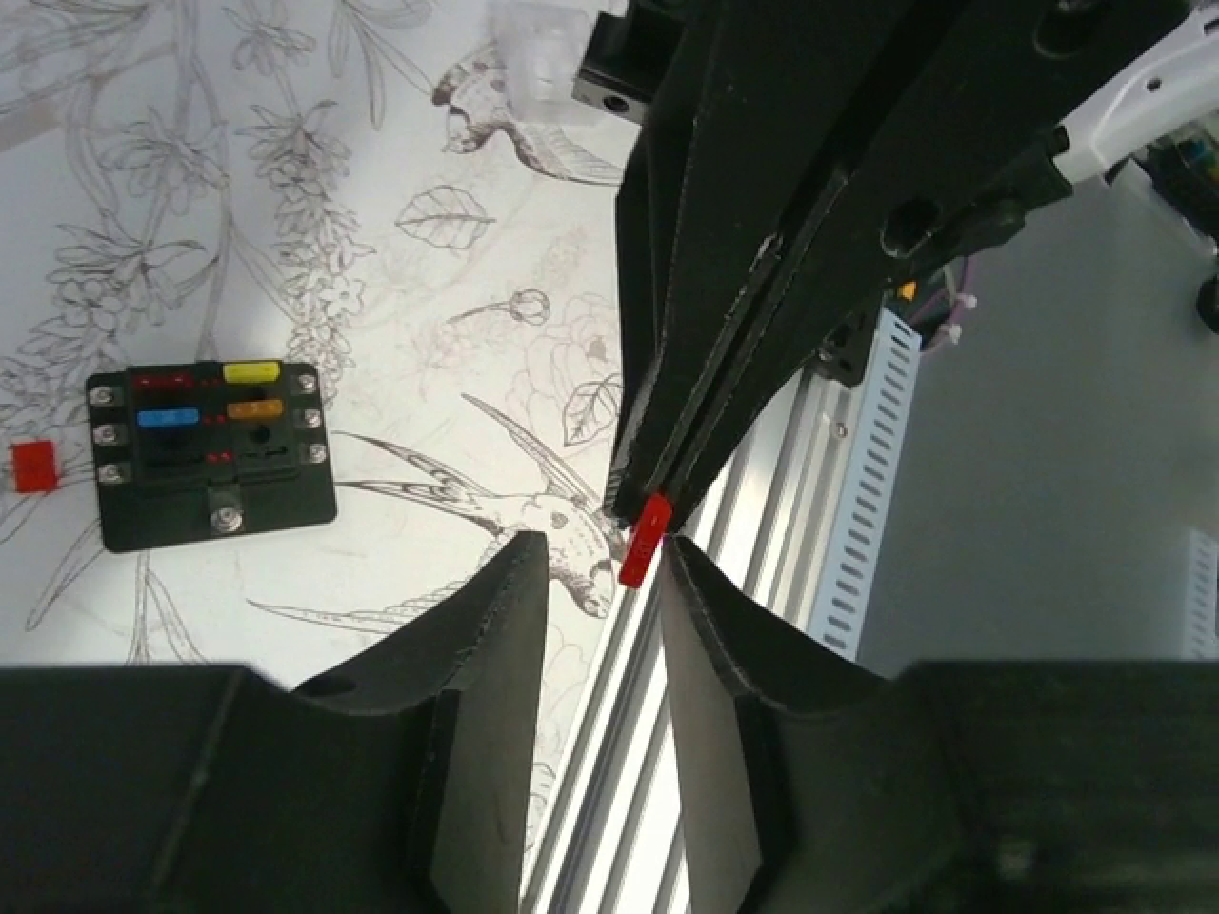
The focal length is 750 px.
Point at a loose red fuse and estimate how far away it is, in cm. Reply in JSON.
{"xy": [33, 467], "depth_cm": 27.5}
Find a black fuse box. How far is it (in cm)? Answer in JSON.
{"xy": [210, 454], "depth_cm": 28.9}
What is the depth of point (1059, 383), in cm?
57.6
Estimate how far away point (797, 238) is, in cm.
11.9
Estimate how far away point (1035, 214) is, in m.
0.595
